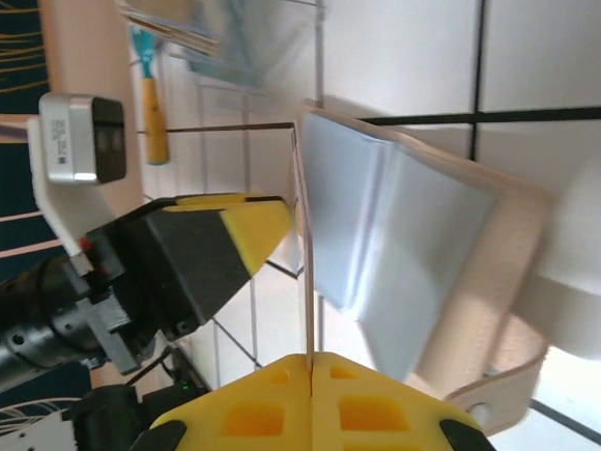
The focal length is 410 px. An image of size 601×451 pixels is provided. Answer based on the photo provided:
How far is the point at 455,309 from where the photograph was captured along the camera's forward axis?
15.5 cm

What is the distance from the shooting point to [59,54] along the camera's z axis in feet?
2.08

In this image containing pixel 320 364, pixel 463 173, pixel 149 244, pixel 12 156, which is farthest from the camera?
pixel 12 156

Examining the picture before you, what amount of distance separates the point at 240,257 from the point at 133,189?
0.59 metres

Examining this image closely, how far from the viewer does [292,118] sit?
0.26 m

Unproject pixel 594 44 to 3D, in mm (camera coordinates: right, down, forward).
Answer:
(83, -51, 115)

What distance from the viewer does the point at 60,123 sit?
0.18 m

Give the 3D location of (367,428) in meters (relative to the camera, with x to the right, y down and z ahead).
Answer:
(0.012, 0.036, 0.071)

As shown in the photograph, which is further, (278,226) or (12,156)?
(12,156)

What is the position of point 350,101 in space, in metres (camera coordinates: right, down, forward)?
(0.026, -0.063, 0.207)

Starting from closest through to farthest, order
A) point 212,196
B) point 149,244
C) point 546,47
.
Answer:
point 546,47
point 149,244
point 212,196

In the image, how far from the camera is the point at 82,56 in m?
0.65

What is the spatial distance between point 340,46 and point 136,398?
45.3 cm

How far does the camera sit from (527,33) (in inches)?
5.10

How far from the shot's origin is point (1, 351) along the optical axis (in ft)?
0.68

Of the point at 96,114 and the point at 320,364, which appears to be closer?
the point at 320,364

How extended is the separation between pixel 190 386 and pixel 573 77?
20.44 inches

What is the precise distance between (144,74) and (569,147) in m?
0.47

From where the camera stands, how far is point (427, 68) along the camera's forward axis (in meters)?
0.16

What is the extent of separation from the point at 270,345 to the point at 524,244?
0.23 m

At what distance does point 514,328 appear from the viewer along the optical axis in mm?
146

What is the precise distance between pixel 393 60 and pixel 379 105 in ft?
0.07
